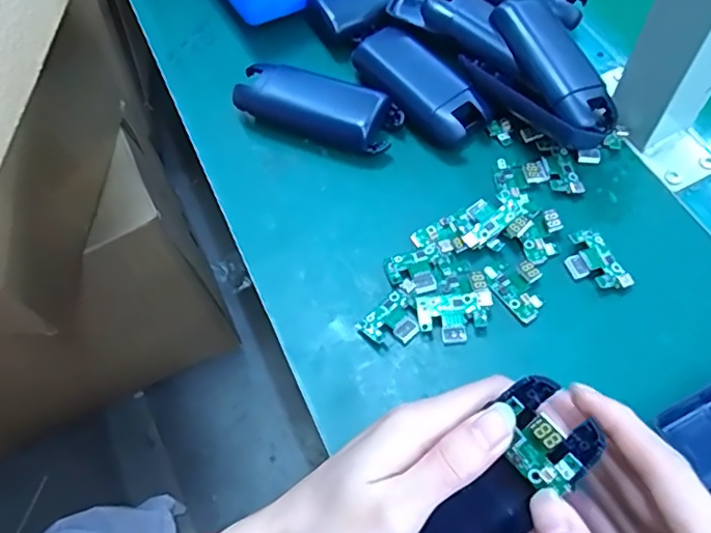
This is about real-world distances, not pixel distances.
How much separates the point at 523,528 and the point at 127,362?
82.3 cm

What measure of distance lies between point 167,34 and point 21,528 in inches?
36.30

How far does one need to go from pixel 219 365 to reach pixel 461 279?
868mm

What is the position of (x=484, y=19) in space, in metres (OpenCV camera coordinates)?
(0.085, -0.164, 0.394)

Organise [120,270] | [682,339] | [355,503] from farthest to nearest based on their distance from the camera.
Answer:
[120,270] → [682,339] → [355,503]

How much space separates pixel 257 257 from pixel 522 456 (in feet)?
0.64

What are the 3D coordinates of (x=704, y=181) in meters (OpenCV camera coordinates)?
(0.212, -0.051, 0.361)

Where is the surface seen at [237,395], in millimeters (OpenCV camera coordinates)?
(-220, 240, 1102)

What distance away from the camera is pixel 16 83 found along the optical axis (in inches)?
18.95

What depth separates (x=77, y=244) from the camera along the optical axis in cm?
74.0

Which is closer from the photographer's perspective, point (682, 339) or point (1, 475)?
point (682, 339)

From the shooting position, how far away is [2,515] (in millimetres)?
1023

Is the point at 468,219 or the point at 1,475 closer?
the point at 468,219

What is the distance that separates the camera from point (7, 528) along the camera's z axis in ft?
3.32

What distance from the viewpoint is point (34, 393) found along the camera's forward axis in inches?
36.08

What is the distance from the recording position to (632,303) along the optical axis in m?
0.33

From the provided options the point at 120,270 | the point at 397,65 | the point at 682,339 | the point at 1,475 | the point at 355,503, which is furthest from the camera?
the point at 1,475

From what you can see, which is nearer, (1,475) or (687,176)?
(687,176)

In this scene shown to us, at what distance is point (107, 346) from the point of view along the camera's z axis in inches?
34.20

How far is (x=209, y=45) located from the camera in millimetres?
466

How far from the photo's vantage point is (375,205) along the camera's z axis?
37.1 centimetres

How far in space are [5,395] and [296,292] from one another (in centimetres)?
74.8

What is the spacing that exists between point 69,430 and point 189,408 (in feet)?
0.73
